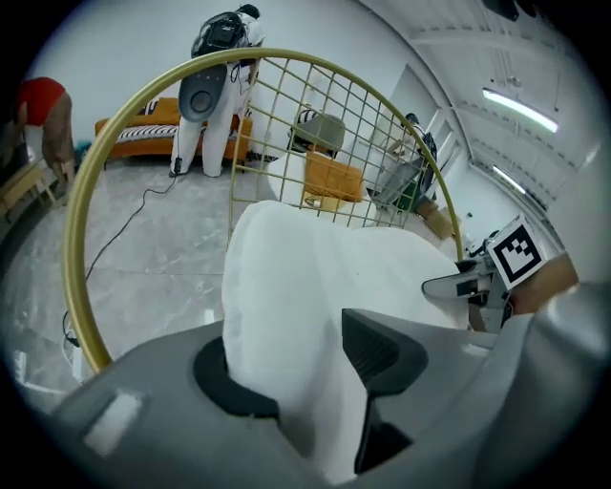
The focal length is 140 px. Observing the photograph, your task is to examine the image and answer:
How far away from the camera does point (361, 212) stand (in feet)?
3.460

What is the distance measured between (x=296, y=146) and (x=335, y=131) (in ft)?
1.305

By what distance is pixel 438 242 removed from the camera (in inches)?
97.13

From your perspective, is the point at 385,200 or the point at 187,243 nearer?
the point at 187,243

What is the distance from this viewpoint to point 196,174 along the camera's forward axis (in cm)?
105.0

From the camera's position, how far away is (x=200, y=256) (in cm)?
59.7

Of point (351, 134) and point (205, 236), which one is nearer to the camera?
point (205, 236)

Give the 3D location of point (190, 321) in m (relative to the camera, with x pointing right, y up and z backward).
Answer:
(-0.444, -0.299, -0.403)

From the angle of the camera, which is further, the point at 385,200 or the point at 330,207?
the point at 385,200

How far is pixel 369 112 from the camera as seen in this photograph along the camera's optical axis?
5.598ft

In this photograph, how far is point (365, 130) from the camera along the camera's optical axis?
193.0 cm

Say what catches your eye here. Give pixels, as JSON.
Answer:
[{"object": "orange sofa", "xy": [154, 119]}, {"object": "wire-grid backrest", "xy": [325, 144]}]

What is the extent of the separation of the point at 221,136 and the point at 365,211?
132.3cm

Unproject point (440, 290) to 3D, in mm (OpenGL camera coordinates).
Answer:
(197, -75, -167)

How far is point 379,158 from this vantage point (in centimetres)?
189.7

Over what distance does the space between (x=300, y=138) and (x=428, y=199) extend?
3570mm

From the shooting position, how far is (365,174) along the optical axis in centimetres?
205.9

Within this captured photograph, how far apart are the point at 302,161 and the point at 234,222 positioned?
71.2 cm
